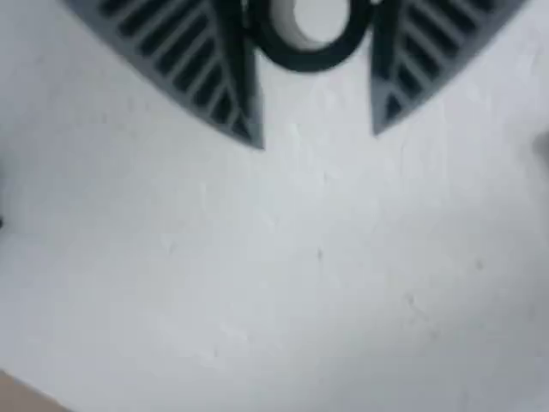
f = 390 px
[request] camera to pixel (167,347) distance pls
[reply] 217 mm
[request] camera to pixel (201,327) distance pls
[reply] 223 mm
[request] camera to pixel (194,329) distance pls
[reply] 222 mm
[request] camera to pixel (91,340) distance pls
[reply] 219 mm
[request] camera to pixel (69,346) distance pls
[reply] 217 mm
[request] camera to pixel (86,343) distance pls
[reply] 218 mm
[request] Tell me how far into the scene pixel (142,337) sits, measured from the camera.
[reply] 219 mm
